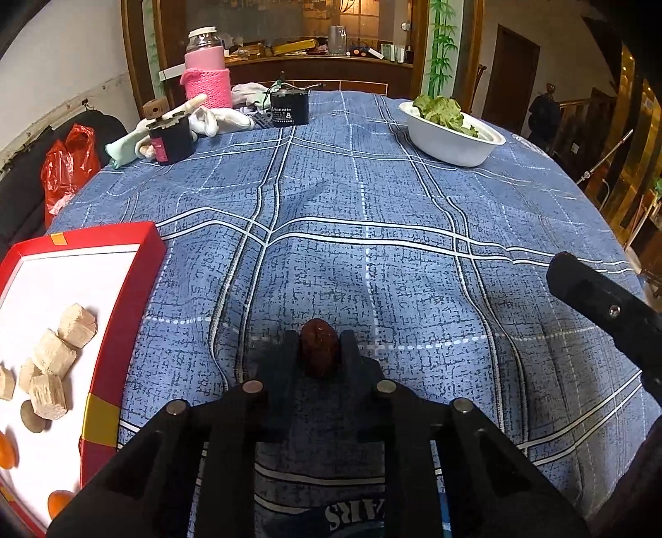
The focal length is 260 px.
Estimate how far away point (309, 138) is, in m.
0.281
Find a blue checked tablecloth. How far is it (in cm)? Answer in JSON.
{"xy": [372, 265], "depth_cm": 15.6}
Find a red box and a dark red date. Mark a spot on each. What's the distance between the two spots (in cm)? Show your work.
Red box: at (119, 315), depth ≈ 10.8 cm
Dark red date: at (318, 349), depth ≈ 11.1 cm
Gap across the image ≈ 11.0 cm
Depth gap = 11.1 − 10.8 = 0.3 cm
Straight-line distance = √(gap across the image² + depth gap²) = √(11.0² + 0.3²) = 11.0 cm
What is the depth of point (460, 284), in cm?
15.0
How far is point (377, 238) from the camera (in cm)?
16.6
